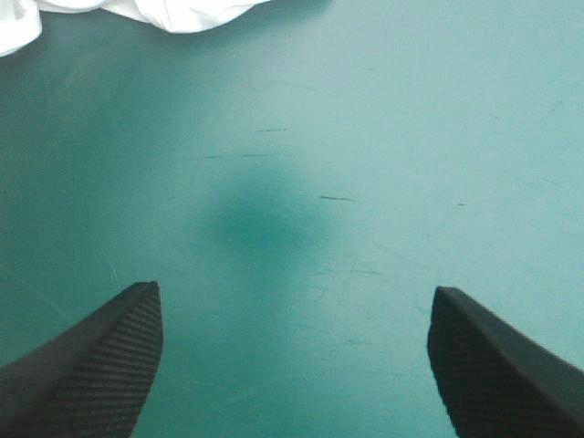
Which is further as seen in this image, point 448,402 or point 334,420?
point 334,420

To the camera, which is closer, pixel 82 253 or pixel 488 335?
pixel 488 335

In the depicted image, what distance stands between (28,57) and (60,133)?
0.144 ft

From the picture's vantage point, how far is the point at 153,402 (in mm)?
267

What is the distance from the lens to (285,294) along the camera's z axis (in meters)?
0.270

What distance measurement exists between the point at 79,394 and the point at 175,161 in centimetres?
19.1

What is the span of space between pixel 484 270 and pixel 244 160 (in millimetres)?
162

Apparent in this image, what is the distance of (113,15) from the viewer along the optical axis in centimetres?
25.1

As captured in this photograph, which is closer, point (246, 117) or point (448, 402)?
point (448, 402)

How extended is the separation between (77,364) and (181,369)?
0.667 feet

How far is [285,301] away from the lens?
10.64 inches

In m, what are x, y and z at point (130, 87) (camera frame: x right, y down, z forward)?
(-0.090, -0.062, 0.254)

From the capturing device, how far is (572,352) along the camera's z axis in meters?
0.288

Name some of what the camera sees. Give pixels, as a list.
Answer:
- T-shirt (110,6)

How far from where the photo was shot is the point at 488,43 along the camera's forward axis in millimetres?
268

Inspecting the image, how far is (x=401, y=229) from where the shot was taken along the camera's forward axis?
0.273m

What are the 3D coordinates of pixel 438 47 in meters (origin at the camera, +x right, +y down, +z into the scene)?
(0.087, -0.088, 0.267)

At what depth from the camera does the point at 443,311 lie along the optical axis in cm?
11.2
